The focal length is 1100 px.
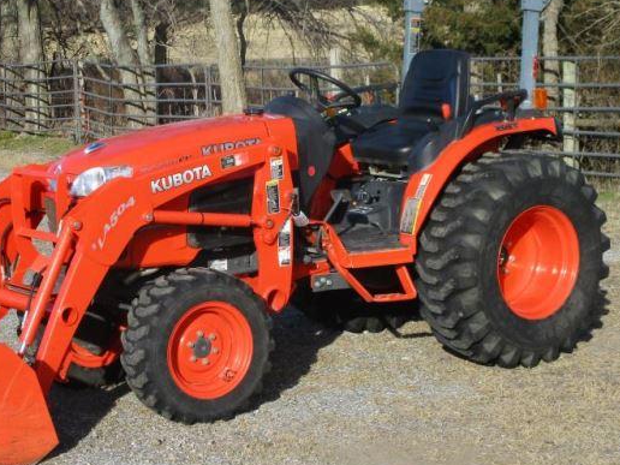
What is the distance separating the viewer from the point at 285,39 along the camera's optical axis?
74.5ft

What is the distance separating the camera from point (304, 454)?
470 centimetres

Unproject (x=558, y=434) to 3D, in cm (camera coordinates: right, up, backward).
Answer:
(109, -89, -493)

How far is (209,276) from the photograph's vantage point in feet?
15.9

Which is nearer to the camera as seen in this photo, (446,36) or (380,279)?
(380,279)

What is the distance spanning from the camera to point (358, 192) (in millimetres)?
6061

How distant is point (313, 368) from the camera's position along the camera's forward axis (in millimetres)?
5925

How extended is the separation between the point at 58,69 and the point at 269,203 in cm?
1766

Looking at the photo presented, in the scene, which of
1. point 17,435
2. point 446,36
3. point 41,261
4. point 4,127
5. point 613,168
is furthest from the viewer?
point 4,127

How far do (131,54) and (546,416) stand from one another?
15.7m

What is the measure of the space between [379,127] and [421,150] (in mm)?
681

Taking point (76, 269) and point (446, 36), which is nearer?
point (76, 269)

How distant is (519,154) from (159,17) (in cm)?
1636

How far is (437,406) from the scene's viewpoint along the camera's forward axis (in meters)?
5.30

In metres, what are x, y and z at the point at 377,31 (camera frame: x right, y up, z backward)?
(1.28, 3.78, -20.75)

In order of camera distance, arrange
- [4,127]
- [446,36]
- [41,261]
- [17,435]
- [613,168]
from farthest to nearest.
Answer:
1. [4,127]
2. [446,36]
3. [613,168]
4. [41,261]
5. [17,435]

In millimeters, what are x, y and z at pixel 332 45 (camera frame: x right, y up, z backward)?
(434, 3665, -21490)

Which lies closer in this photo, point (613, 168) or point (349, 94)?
point (349, 94)

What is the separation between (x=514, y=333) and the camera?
5.75 m

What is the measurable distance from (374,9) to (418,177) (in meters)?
16.1

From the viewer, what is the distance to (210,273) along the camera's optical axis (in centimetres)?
488

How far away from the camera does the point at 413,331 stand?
6.63 m

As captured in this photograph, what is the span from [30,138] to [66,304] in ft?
51.7
